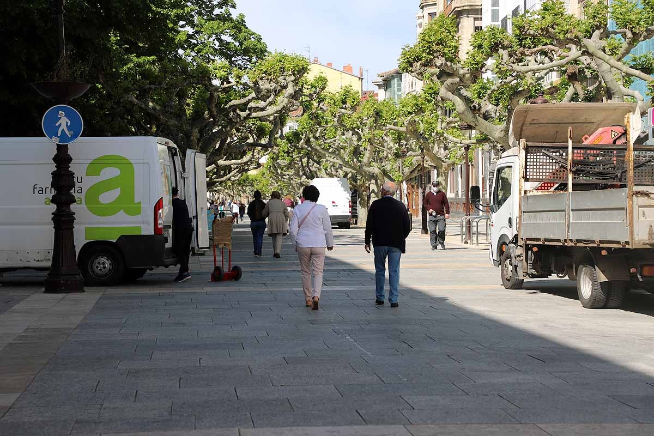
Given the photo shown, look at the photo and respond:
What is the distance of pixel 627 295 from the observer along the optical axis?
13211 millimetres

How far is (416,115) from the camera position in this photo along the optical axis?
4428 centimetres

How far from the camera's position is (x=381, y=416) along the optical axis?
6.11 metres

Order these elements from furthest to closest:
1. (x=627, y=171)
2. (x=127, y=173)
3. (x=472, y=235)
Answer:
1. (x=472, y=235)
2. (x=127, y=173)
3. (x=627, y=171)

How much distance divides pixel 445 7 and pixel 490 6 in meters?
18.8

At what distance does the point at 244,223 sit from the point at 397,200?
63.1m

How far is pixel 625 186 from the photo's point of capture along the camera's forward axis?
547 inches

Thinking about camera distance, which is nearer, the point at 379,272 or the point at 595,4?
the point at 379,272

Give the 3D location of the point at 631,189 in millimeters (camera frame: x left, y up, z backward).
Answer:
(-3413, 315, -11070)

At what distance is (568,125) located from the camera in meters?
15.9

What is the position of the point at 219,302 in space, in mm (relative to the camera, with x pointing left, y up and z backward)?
(1485, -1162, -13625)

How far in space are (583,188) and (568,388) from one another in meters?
7.71

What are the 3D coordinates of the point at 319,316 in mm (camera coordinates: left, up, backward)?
(94, -1175, -11797)

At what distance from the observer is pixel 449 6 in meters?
73.7

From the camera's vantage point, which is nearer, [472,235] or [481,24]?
[472,235]

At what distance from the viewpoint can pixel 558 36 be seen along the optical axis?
2364cm

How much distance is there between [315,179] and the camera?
52.6 m

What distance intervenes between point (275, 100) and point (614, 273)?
28534 millimetres

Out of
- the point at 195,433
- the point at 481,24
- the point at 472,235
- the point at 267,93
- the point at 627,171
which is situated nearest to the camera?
the point at 195,433

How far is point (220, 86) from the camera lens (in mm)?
37219

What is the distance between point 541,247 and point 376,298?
2.79 m

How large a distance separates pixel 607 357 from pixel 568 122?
7.82 m

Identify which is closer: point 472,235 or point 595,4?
point 595,4
